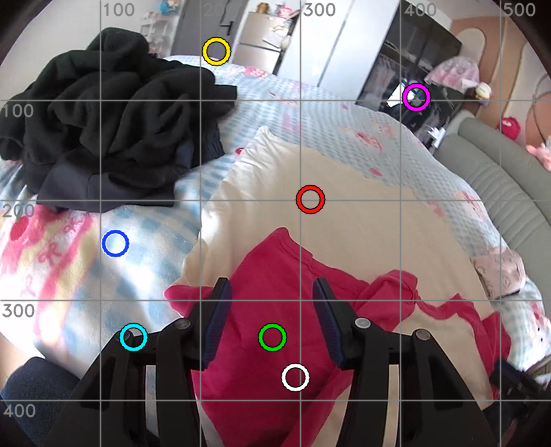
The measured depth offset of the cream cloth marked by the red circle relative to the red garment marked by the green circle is 168mm.
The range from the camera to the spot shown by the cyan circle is 64mm.
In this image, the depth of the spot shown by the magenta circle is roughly 1484mm.
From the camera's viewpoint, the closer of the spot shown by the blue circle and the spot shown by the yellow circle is the spot shown by the blue circle.
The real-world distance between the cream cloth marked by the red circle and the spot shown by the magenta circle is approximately 2273mm.
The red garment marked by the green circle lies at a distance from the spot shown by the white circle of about 32mm.
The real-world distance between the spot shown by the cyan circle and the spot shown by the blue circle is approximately 97mm.
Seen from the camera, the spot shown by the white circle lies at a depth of 108mm.
